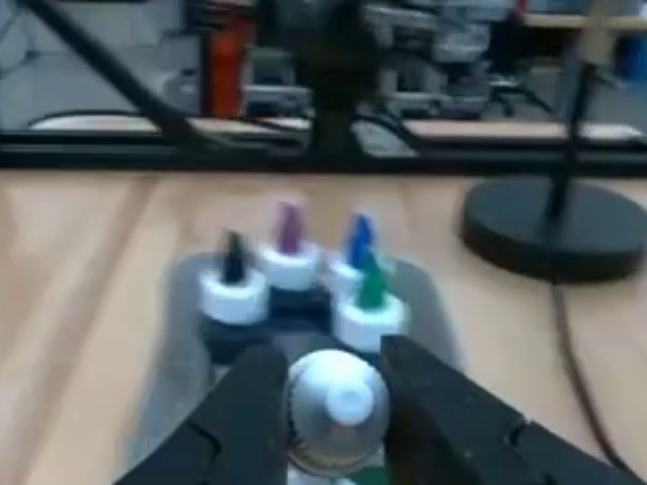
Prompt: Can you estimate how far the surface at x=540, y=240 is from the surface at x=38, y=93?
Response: About 320.6 cm.

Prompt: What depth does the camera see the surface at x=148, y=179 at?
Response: 66.0 cm, roughly.

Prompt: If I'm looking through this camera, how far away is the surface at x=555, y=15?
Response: The depth is 213.5 cm.

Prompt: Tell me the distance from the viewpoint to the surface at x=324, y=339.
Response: I'd estimate 33.1 cm.

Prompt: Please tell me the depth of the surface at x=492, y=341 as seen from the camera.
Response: About 44.6 cm.

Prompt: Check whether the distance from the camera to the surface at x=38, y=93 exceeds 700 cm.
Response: Nope

